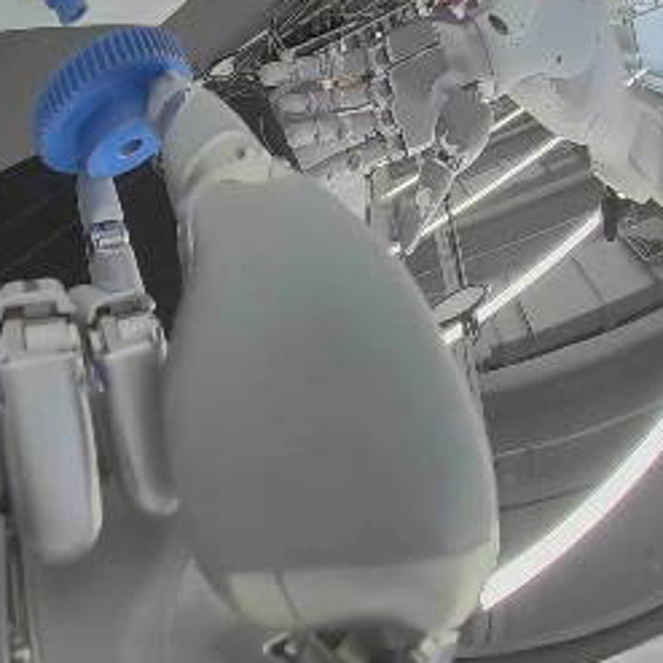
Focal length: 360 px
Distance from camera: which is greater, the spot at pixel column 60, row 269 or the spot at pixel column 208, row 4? spot at pixel column 60, row 269
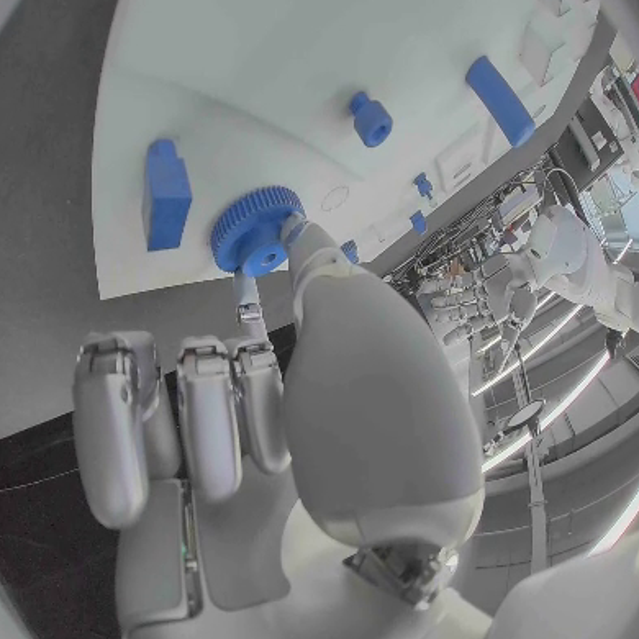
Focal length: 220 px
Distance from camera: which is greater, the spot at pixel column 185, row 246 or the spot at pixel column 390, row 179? spot at pixel column 390, row 179
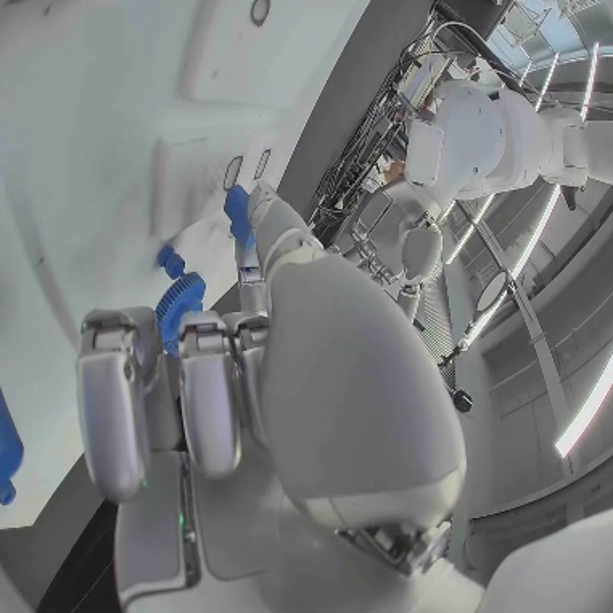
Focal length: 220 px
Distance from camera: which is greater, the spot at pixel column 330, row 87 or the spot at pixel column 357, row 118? spot at pixel column 357, row 118
